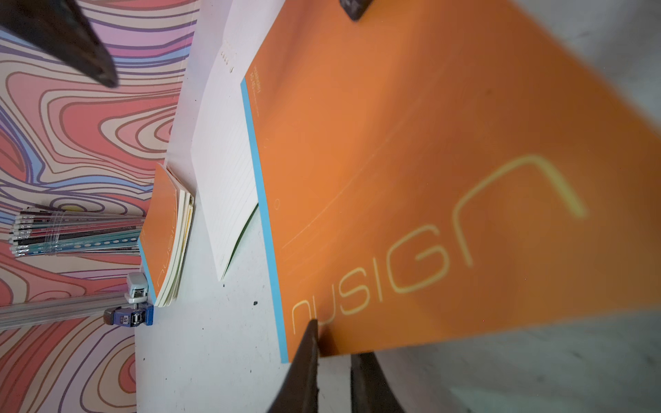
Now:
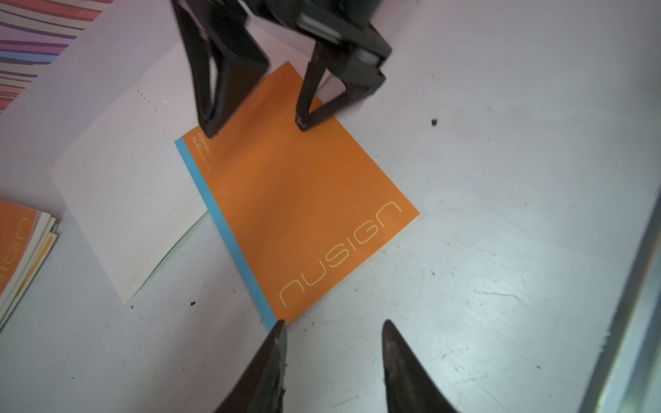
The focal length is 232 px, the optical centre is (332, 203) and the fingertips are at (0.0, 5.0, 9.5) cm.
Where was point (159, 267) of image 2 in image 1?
[236, 251]
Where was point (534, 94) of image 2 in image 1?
out of view
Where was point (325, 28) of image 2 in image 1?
out of view
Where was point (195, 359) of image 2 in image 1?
[257, 367]
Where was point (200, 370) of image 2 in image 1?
[260, 383]
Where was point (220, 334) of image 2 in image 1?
[274, 353]
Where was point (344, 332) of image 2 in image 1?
out of view
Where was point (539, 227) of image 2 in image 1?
out of view
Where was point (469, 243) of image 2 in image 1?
out of view
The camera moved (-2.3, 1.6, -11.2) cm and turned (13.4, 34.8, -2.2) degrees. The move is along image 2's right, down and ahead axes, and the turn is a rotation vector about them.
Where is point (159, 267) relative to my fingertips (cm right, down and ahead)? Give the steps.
Same point in image 1: (236, 251)
Lens distortion: small
Corrected for the turn = (236, 251) rotated by (-13.4, -34.8, 2.2) degrees = (-74, 367)
Shift in x = -74 − 159 = -233 px
Pixels from centre = -74 − 332 = -406 px
Depth = (focal length × move right − pixels from centre × move ahead) / shift = (232 × (-2.3) − (-406) × (-11.2)) / (-233) = (-533.6 − 4547.2) / (-233) = -5080.8 / (-233) = 21.8 cm
Right of the camera ≈ -16.3 cm
Down from the camera ≈ 5.7 cm
Offset = (right, down, depth) − fingertips = (-16.3, 5.7, 21.8) − (0.0, 5.0, 9.5) = (-16.3, 0.7, 12.3) cm
Would the fingertips close on that exact spot? no
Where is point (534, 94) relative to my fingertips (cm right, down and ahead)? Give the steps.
Same point in image 1: out of view, so can't triangulate
Depth ≈ 20.9 cm
Right of the camera ≈ 18.3 cm
Down from the camera ≈ -9.3 cm
Offset = (right, down, depth) − fingertips = (18.3, -9.3, 20.9) − (0.0, 5.0, 9.5) = (18.3, -14.3, 11.4) cm
Would the fingertips close on that exact spot? no
